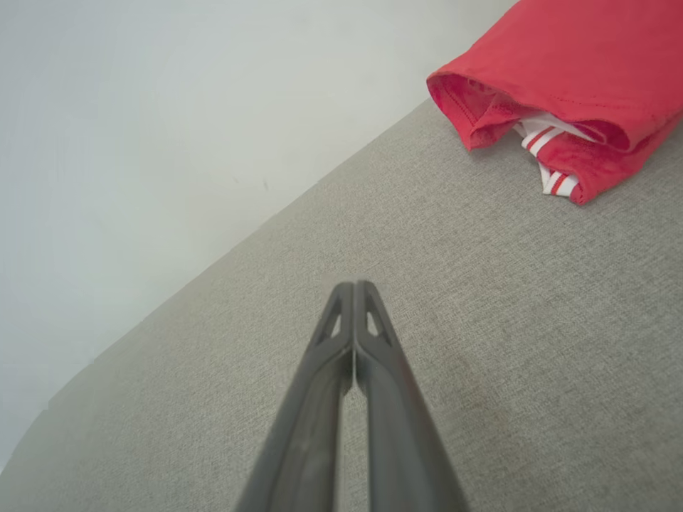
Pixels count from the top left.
[request] Which sits further from the lens, pixel (421, 283) or pixel (545, 361)?
[reply] Pixel (421, 283).
[request] What is the depth value of pixel (35, 84)?
[reply] ~516 mm.
[request] Looking at this photo, what's the depth of pixel (461, 339)?
[reply] ~165 mm.
[request] Distance, pixel (166, 239) to pixel (35, 84)?
[reply] ~273 mm.
[request] Range to pixel (4, 208)?
[reply] ~593 mm.
[request] Does pixel (166, 239) appear deeper in the image than pixel (16, 414)? Return a boolean.
[reply] False
[request] Taking depth into account, what's the distance between pixel (16, 414) and pixel (461, 339)?
[reply] ~1075 mm.
